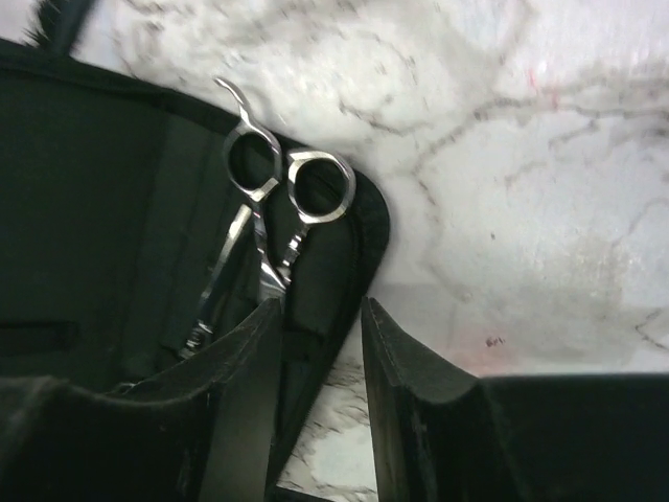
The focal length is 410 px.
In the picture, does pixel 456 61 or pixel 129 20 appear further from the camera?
pixel 129 20

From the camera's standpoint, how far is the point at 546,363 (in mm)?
164

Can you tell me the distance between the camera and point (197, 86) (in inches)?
6.77

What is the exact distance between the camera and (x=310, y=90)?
0.159 m

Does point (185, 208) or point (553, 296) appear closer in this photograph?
point (553, 296)

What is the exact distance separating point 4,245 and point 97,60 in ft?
0.294

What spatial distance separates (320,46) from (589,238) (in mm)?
122

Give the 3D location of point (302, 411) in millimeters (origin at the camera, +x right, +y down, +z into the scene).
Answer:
(-17, 77, 198)

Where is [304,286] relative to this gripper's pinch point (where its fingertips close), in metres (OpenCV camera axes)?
(-0.008, -0.005, 0.031)

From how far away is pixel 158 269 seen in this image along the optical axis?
202mm

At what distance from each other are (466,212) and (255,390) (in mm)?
103

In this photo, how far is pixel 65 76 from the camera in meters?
0.159

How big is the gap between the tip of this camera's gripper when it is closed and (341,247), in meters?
0.032

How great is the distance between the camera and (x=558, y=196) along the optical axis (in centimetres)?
14.5

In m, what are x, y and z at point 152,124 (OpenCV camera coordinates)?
(-0.081, -0.056, 0.179)

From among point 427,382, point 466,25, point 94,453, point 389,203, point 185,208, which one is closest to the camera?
point 94,453

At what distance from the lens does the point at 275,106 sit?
6.50 inches

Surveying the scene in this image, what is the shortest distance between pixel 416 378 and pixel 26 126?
175 millimetres

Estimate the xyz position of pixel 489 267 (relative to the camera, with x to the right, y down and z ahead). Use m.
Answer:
(0.059, 0.005, 0.159)

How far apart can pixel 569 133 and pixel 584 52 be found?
0.025 metres

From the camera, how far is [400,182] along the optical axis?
160 mm

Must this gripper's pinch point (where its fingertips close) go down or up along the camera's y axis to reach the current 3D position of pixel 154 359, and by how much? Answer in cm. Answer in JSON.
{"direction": "down", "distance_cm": 3.7}

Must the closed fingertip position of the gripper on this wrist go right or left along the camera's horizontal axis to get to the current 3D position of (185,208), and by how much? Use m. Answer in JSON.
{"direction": "left", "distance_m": 0.064}

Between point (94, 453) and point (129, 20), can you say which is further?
point (129, 20)

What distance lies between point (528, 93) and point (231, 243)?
0.424 feet

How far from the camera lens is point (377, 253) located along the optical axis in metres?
0.168

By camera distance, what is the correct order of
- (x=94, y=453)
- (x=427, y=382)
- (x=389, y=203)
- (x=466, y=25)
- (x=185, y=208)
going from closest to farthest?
1. (x=94, y=453)
2. (x=427, y=382)
3. (x=466, y=25)
4. (x=389, y=203)
5. (x=185, y=208)
